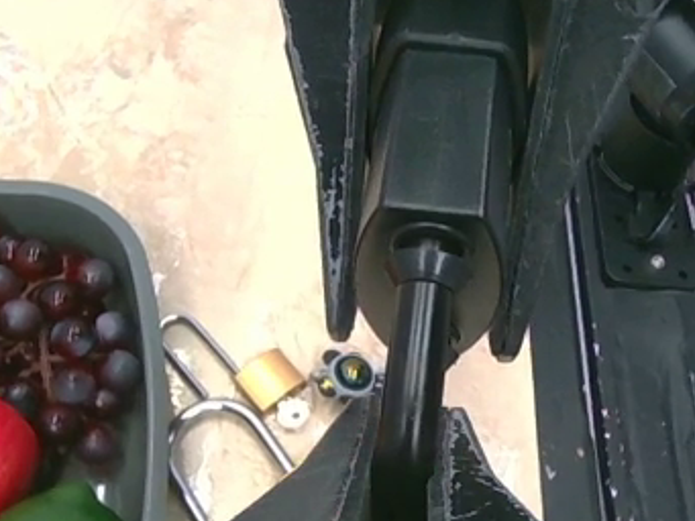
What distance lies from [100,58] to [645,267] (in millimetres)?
385

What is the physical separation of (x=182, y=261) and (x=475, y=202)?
0.38 metres

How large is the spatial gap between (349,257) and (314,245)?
343 mm

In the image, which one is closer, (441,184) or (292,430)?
(441,184)

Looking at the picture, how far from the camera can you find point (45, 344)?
40.0 cm

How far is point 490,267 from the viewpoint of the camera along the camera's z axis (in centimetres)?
12.3

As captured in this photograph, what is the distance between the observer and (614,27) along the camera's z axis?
5.08 inches

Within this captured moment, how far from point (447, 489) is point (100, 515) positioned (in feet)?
0.93

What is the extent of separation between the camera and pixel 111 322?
15.74 inches

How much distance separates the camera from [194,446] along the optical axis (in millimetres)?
421

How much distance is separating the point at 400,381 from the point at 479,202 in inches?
1.12

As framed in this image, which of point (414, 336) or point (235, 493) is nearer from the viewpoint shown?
point (414, 336)

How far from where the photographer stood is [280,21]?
0.59 metres

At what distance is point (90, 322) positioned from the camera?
403 millimetres

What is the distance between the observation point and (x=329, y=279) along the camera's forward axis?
15.8cm

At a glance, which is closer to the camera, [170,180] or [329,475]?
[329,475]

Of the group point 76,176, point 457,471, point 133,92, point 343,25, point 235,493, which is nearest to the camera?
point 457,471

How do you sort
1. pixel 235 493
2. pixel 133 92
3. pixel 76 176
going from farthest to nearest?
pixel 133 92 > pixel 76 176 > pixel 235 493

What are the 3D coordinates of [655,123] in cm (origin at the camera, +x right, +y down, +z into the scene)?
(19.3, -8.7, 48.2)

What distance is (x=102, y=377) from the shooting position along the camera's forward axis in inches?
15.43

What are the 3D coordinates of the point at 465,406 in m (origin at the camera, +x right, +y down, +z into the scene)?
(0.068, 0.084, 0.449)

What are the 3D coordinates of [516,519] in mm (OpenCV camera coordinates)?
(19, 29, 86)

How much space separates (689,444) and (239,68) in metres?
0.38
